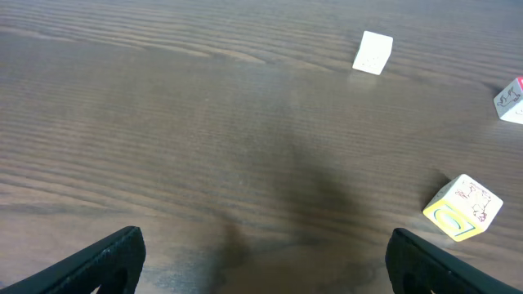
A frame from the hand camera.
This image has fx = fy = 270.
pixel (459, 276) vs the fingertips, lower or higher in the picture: lower
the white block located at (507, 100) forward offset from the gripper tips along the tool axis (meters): 0.179
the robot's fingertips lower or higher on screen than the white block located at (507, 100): lower
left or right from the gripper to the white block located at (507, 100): right
